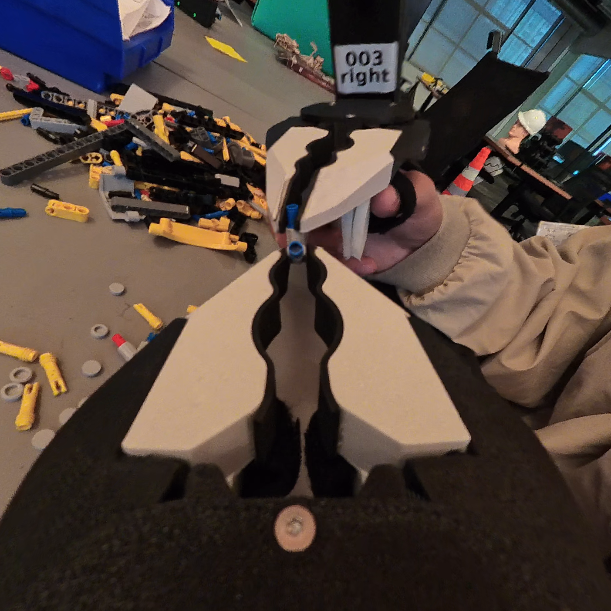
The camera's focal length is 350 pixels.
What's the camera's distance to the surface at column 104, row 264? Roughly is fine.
About 9 inches.
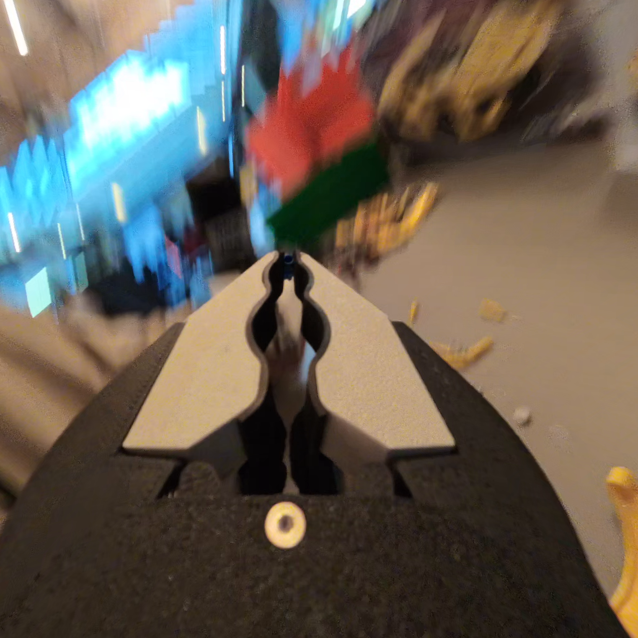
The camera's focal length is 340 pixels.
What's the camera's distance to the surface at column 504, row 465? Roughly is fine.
About 3 inches.
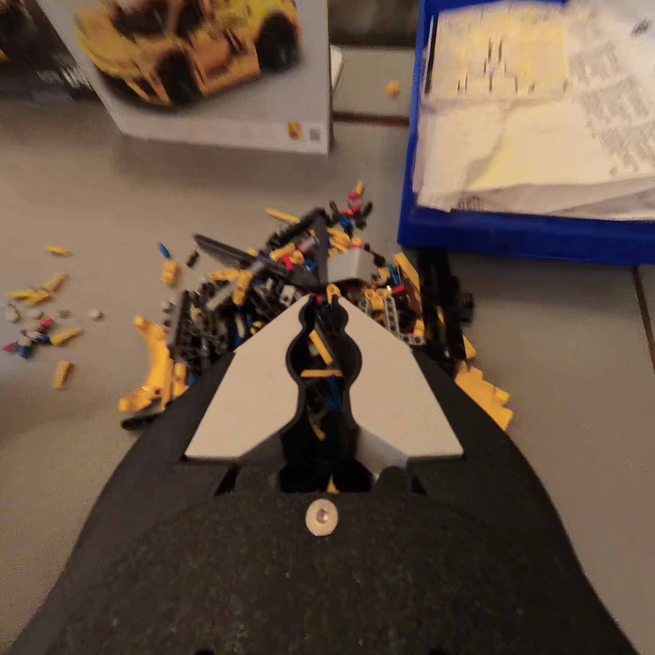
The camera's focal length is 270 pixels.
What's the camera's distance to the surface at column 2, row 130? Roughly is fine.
About 14 inches.
